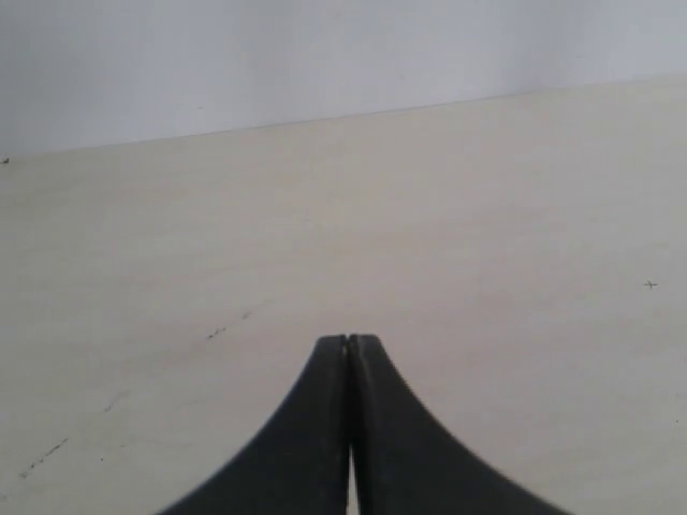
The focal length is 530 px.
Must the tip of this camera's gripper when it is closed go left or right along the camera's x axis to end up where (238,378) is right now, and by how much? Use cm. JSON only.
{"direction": "left", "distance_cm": 6.7}

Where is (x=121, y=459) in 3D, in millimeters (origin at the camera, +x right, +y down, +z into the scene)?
(-122, 126, 296)

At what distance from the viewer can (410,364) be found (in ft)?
1.117

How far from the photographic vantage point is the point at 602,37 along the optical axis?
0.684m

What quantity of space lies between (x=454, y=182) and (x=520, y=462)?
29.9cm

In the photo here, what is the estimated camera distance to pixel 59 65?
1.877 ft

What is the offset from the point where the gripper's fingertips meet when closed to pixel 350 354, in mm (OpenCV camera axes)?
(0, -8, -15)

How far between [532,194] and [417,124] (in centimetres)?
19.3

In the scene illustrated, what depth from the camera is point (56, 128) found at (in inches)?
24.01

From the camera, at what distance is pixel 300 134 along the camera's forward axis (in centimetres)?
63.7

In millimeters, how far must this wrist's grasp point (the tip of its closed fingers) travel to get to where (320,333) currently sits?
250

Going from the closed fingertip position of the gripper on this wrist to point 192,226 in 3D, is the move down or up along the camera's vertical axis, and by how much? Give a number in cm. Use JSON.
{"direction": "up", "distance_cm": 3.8}

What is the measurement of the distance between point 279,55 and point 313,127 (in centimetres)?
9.3

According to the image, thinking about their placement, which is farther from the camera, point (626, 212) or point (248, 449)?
point (626, 212)

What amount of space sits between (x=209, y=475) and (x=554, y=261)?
29.4 cm

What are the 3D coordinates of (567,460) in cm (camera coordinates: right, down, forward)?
(12.0, 12.1, 28.3)

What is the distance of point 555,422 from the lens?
30.2 centimetres

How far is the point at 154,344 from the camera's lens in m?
0.366

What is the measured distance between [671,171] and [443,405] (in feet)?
1.223

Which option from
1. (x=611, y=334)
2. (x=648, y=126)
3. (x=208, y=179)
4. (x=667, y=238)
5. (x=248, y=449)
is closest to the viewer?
(x=248, y=449)

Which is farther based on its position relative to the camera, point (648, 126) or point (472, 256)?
point (648, 126)

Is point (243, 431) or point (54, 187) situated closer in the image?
point (243, 431)

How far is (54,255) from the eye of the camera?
1.502ft

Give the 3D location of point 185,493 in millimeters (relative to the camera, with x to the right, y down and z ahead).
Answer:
(-81, 136, 279)

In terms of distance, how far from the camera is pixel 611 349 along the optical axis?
0.343 metres

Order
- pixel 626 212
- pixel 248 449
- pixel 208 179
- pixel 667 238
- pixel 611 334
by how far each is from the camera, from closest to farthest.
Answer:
pixel 248 449 < pixel 611 334 < pixel 667 238 < pixel 626 212 < pixel 208 179

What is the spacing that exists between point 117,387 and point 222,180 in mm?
264
